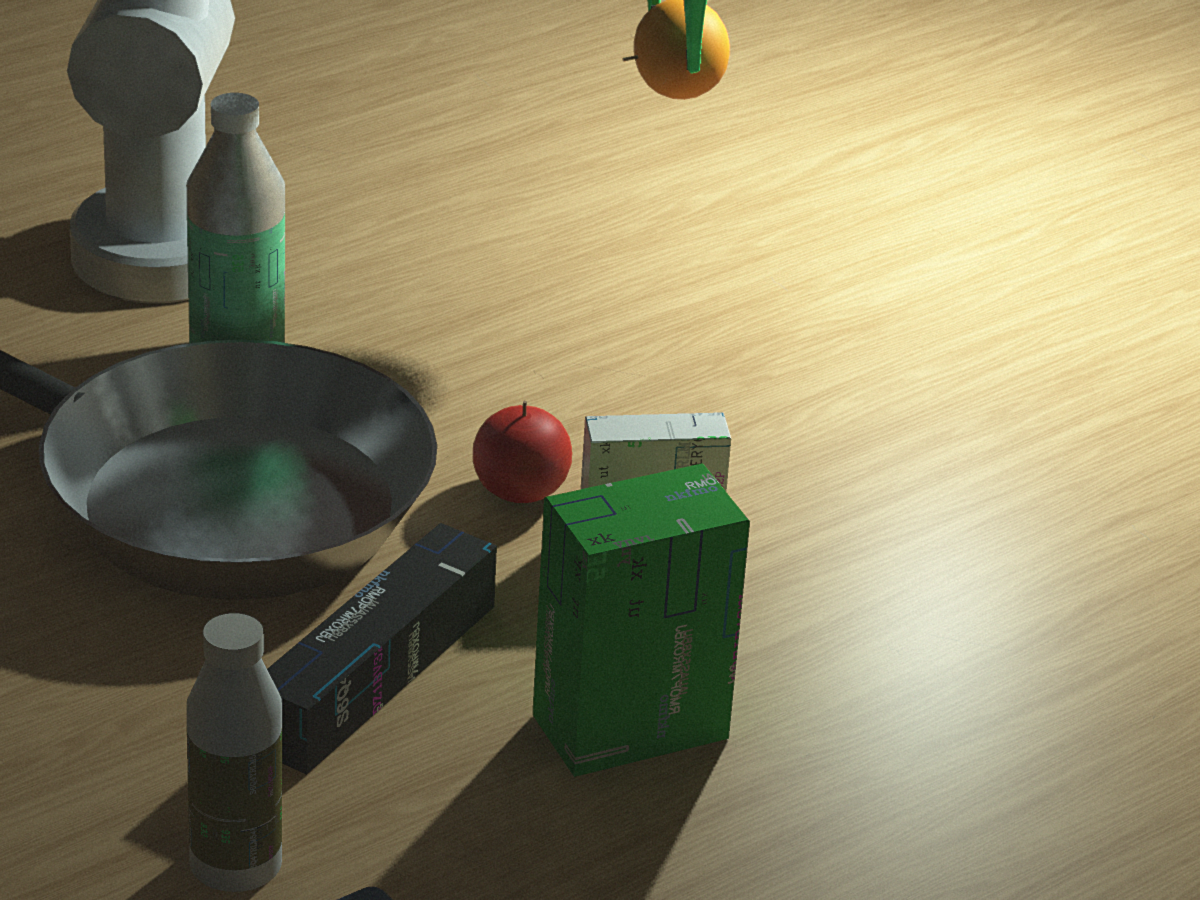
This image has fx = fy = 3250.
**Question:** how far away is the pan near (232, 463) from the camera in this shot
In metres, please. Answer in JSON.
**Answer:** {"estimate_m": 2.03}

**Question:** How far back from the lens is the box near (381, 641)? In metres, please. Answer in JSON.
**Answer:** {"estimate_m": 1.82}

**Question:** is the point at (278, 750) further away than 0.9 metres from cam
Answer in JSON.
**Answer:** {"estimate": true}

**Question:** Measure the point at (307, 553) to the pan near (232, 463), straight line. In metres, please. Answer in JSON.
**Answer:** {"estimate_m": 0.16}

